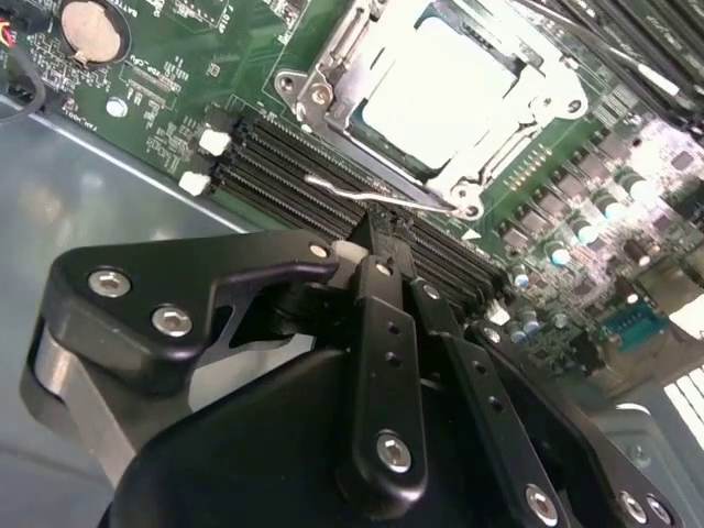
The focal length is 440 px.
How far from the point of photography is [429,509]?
63 mm

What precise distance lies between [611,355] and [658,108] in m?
0.12

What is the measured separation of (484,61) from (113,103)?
0.14 metres

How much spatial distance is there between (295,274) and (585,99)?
0.13m

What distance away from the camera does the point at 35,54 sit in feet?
0.53

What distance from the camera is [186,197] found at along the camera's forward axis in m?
0.19

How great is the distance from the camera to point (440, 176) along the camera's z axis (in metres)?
0.18

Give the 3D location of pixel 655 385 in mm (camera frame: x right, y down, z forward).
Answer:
(143, 58, 203)

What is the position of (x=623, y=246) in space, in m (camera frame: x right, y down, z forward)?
(0.126, -0.007, 0.199)

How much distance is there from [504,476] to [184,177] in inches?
5.93

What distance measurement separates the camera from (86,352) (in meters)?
0.07

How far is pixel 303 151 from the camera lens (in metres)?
0.18

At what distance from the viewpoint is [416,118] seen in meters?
0.16

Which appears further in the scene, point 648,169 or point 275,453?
point 648,169

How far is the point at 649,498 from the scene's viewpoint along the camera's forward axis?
81 millimetres

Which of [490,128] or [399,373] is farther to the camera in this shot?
[490,128]

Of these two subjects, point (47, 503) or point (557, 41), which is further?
point (47, 503)

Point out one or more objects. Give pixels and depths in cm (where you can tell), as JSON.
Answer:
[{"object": "cpu cover", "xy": [331, 65], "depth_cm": 15.5}, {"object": "thin silvery wire locking lever", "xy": [355, 196]}]
